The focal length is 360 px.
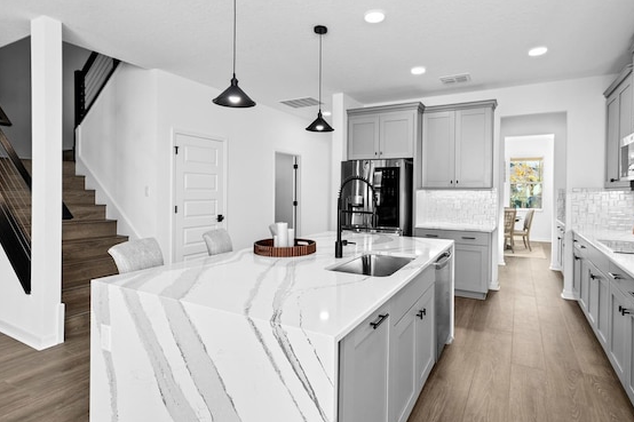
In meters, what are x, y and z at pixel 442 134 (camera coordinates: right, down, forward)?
(1.68, -1.03, 4.75)

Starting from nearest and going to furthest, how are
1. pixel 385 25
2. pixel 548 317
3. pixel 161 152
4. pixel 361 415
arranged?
pixel 361 415, pixel 385 25, pixel 548 317, pixel 161 152

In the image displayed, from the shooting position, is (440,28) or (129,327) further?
(440,28)

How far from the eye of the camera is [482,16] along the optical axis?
279 cm

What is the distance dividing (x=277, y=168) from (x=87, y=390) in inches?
182

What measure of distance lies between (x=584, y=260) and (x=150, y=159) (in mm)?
4753

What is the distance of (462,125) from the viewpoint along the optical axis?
4.61 metres

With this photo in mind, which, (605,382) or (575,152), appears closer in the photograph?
(605,382)

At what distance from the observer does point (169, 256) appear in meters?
4.50

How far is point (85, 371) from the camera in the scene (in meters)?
2.74

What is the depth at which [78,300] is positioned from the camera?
11.9ft

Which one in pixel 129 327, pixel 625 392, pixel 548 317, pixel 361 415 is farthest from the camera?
pixel 548 317

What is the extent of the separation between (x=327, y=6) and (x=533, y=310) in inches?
146

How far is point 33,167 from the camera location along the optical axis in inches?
125

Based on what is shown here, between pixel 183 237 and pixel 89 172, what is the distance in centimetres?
164

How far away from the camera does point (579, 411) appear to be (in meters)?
2.10

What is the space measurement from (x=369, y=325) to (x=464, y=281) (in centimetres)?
346

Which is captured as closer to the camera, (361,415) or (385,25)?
(361,415)

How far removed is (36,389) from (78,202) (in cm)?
274

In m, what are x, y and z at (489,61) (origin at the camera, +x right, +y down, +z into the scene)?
(1.83, -1.59, 3.72)

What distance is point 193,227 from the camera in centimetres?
477

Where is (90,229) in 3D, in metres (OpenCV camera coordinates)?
(-2.66, 0.21, 4.46)

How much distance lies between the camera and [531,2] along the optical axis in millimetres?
2558
